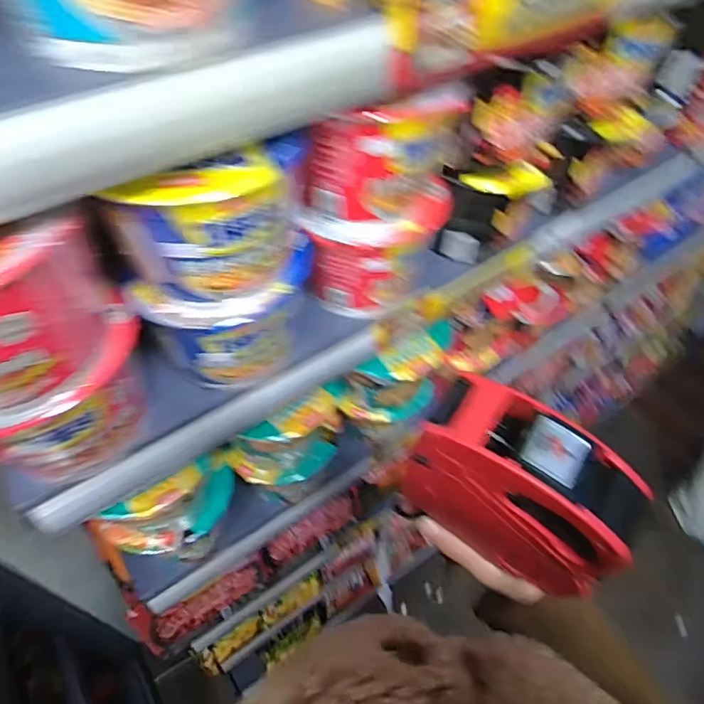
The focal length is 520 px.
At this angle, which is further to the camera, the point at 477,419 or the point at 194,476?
the point at 194,476

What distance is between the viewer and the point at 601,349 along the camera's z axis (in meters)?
1.209

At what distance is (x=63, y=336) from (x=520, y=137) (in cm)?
38.5

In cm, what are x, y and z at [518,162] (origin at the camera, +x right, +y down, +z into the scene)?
(15.2, -17.4, 48.0)

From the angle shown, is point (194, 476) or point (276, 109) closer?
point (276, 109)

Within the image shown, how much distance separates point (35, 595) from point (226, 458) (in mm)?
479

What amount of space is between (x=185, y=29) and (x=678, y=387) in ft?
6.180

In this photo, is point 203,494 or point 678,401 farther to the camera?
point 678,401

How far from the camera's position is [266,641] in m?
1.047

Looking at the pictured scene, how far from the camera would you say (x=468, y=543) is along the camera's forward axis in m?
0.353

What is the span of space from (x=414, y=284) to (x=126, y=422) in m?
0.277

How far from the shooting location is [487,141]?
0.447 m

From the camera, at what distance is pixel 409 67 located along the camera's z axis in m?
0.315

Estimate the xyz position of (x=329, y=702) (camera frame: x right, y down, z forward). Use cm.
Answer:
(-0.7, 10.6, 15.9)

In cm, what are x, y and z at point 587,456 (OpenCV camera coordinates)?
(11.3, 5.0, 25.2)

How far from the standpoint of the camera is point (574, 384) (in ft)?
4.012

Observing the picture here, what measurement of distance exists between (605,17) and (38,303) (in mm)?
433

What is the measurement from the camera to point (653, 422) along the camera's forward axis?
1730 mm

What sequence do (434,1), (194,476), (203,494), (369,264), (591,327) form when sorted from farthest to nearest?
(591,327), (203,494), (194,476), (369,264), (434,1)

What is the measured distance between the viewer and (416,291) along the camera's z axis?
50.9 centimetres

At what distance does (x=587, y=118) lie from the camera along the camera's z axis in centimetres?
53.2

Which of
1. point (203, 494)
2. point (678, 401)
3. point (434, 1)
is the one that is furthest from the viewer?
point (678, 401)

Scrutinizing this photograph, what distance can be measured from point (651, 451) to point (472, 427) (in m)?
1.807
